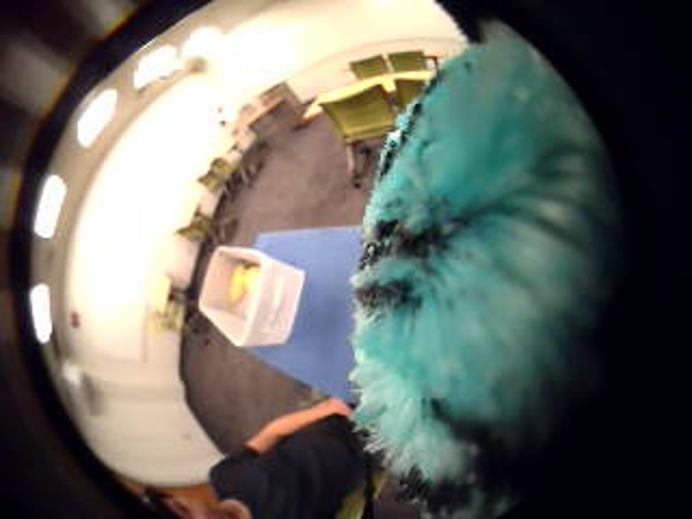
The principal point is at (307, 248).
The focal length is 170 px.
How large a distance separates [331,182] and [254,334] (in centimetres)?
156.6

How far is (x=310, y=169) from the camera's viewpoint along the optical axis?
6.157 feet

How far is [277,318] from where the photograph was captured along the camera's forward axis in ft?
1.370

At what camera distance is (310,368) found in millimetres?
382

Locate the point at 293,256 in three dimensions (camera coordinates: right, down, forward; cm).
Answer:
(-4.8, 2.6, 55.0)

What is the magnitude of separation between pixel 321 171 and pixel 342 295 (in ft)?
5.436

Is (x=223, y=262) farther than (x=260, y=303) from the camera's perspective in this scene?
Yes

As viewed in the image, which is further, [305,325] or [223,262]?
[223,262]

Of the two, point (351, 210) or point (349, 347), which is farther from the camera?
point (351, 210)

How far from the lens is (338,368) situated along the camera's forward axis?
34.8 cm

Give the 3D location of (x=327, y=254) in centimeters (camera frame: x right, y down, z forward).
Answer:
(5.8, 1.7, 48.5)

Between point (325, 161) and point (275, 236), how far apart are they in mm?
1553

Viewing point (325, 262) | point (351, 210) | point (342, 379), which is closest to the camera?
point (342, 379)

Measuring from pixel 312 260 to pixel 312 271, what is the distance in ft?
0.112

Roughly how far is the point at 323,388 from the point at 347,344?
0.450ft

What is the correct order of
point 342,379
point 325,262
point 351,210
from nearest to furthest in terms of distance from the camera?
point 342,379, point 325,262, point 351,210

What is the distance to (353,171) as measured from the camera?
1390 millimetres

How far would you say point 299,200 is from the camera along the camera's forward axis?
1763 millimetres

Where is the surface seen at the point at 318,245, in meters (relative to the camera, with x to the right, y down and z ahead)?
(0.035, -0.009, 0.512)

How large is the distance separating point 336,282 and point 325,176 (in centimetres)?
152.6

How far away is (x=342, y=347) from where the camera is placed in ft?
1.197

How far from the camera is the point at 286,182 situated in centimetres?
202.1

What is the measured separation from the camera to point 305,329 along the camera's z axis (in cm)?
42.8
